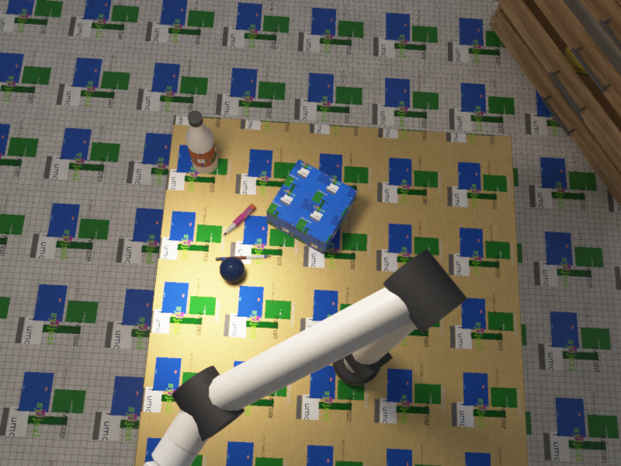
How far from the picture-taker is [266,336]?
152.2 cm

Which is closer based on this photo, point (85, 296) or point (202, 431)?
point (202, 431)

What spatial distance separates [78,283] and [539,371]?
149.5cm

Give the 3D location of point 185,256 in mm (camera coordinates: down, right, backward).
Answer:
(53, -283, -1568)

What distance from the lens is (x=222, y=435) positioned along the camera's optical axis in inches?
57.27

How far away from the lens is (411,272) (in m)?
0.919

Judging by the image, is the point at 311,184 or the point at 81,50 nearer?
the point at 311,184

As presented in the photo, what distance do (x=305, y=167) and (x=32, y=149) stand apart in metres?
1.229

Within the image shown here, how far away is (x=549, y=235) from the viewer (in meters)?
2.354

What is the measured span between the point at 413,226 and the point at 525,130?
106.0 centimetres

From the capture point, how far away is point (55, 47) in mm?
2471

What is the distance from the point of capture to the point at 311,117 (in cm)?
244.1

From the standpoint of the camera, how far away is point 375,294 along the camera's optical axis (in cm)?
96.4

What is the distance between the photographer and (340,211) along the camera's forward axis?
5.019ft

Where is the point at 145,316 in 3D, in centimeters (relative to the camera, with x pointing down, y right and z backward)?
(26.4, -52.2, -219.8)

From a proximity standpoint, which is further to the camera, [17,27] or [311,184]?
[17,27]

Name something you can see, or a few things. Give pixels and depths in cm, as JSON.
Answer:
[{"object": "marker", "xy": [241, 217], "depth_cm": 158.6}, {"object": "pen", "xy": [244, 257], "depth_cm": 156.6}]

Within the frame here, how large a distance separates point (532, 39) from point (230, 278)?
137.8 cm
